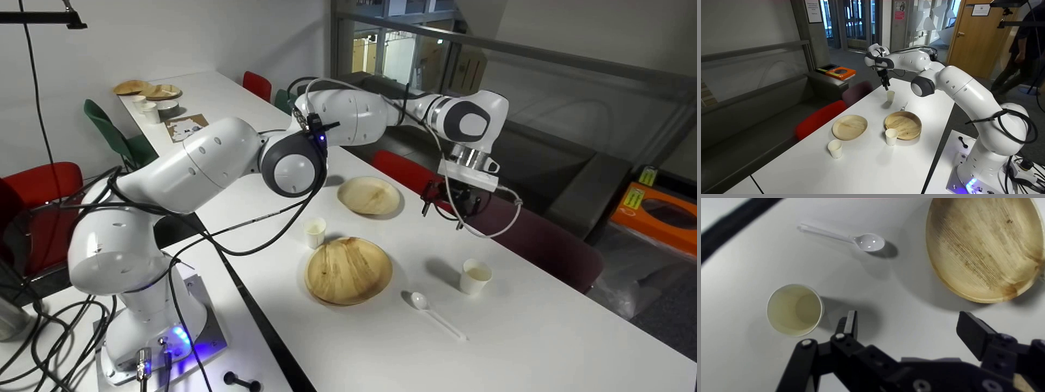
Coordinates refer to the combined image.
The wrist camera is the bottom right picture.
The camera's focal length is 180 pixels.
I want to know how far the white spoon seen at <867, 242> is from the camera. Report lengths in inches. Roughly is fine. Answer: Seen from the camera, the white spoon seen at <867, 242> lies at a depth of 14 inches.
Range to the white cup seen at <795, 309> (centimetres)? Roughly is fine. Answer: The depth of the white cup seen at <795, 309> is 35 centimetres.
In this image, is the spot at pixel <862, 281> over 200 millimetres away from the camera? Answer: Yes.
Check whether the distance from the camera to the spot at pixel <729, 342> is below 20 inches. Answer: Yes.
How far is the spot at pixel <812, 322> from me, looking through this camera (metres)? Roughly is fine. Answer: From the viewpoint of this photo, the spot at pixel <812, 322> is 0.35 metres away.
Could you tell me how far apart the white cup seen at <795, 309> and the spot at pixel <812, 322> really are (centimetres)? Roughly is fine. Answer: From the white cup seen at <795, 309> to the spot at pixel <812, 322> it is 4 centimetres.
